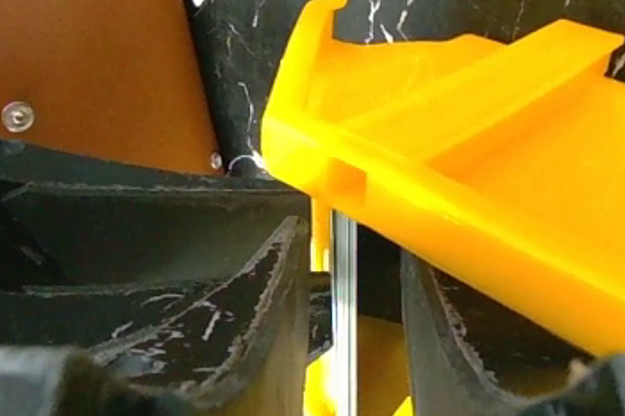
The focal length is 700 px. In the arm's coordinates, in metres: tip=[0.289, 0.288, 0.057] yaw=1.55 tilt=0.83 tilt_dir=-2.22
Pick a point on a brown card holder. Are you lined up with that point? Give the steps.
Brown card holder: at (59, 18)
Going straight down, the gripper lands at: (357, 237)
Error right in the image: about -0.122 m
Error up in the image: about 0.027 m
Image right, in the arm's axes = (cos(yaw), sin(yaw)) = (cos(1.55), sin(1.55)) = (0.021, 1.000)
Image up, in the arm's axes = (-sin(yaw), cos(yaw)) = (-1.000, 0.021)
Move = error right * image right + error up * image up = -0.122 * (0.021, 1.000) + 0.027 * (-1.000, 0.021) = (-0.030, -0.121) m
New position = tip + move = (0.289, 0.288) + (-0.030, -0.121) = (0.259, 0.167) m
Distance to move = sqrt((-0.030)^2 + (-0.121)^2) = 0.125 m
Lined up (within 0.02 m)? 0.125 >= 0.02, so no
